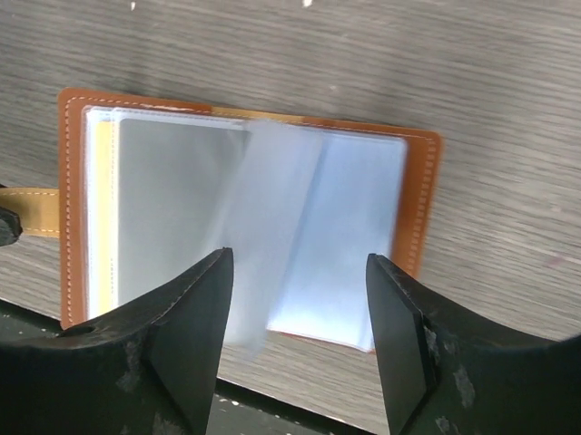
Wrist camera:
The sleeves at column 179, row 205 lies at roughly 16.8 cm from the camera.
The distance of the spot at pixel column 207, row 135 from the sleeves at column 179, row 205 is about 3.2 cm.
The spot at pixel column 347, row 400 has a depth from the camera of 19.7 cm.
Seen from the camera, the spot at pixel column 10, row 413 lies at a depth of 4.4 cm.
The spot at pixel column 270, row 415 is at a depth of 20.9 cm.
Seen from the camera, the spot at pixel column 77, row 293 lies at a depth of 16.9 cm.
